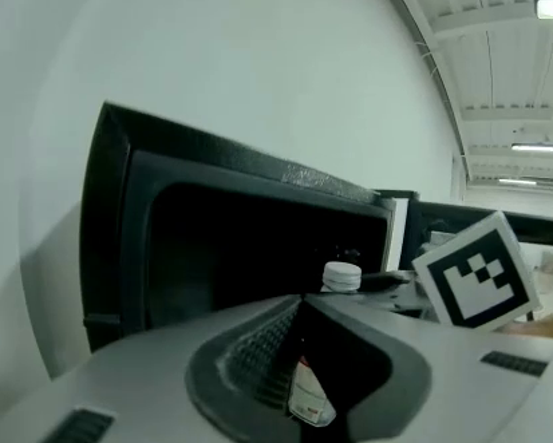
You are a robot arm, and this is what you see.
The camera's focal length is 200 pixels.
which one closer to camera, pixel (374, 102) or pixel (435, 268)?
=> Pixel (435, 268)
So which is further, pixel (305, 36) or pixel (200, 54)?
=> Pixel (305, 36)
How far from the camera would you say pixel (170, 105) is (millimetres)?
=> 375 millimeters
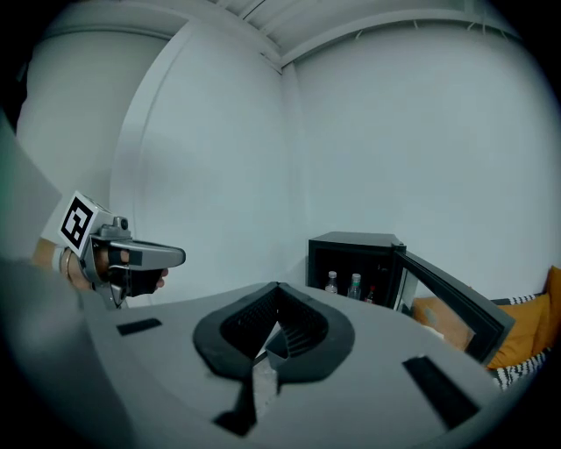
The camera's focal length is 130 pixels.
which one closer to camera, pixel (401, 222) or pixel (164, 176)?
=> Pixel (164, 176)
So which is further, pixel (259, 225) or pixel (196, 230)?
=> Pixel (259, 225)
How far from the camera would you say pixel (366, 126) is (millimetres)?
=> 646 millimeters
